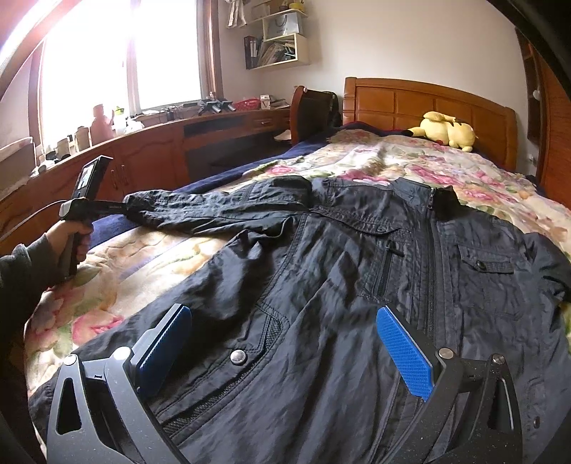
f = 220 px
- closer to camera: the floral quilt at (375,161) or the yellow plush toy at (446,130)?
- The floral quilt.
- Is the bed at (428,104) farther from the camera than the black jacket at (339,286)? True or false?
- True.
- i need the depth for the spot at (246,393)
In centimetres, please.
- It's 12.6 cm away.
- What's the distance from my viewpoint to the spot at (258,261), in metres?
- Estimated at 0.256 m.
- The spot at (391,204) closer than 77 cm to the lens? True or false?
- True.
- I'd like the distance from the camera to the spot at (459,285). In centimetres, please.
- Around 19.3 cm.
